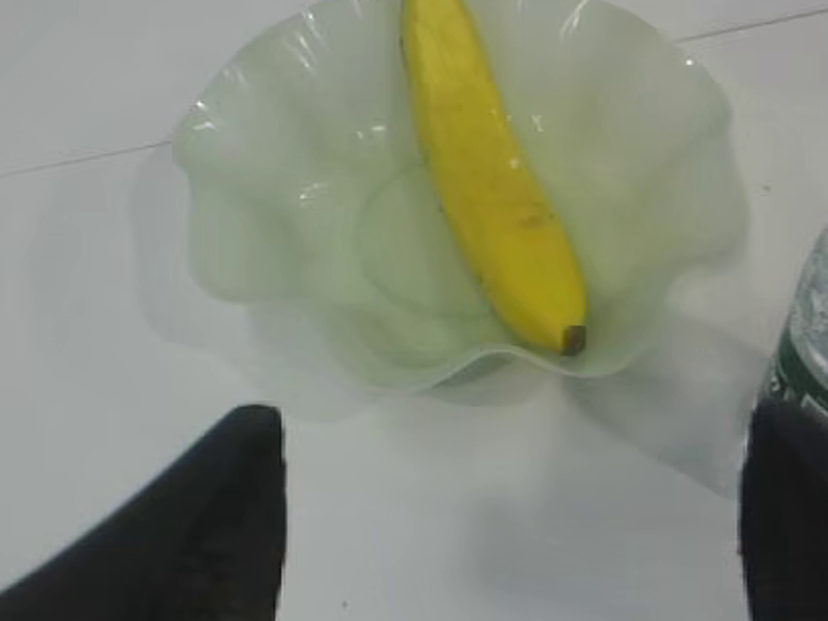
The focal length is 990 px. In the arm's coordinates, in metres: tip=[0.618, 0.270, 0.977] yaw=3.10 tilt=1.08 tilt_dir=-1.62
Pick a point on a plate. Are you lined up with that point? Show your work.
Plate: at (256, 164)
Spot straight below the gripper: below the image
Offset right in the image ≈ -0.099 m
Offset up in the image ≈ 0.222 m
Image right, in the arm's axes = (cos(yaw), sin(yaw)) = (cos(3.10), sin(3.10)) = (-0.999, 0.042)
Image up, in the arm's axes = (-sin(yaw), cos(yaw)) = (-0.042, -0.999)
Move = offset right × image right + offset up × image up = -0.099 × (-0.999, 0.042) + 0.222 × (-0.042, -0.999) = (0.090, -0.226) m
Target = tip + move = (0.618, 0.270) + (0.090, -0.226) = (0.708, 0.044) m
Length of the move = √(0.090² + (-0.226)²) = 0.243 m
Lined up (within 0.02 m)? 0.243 ≥ 0.02, so no
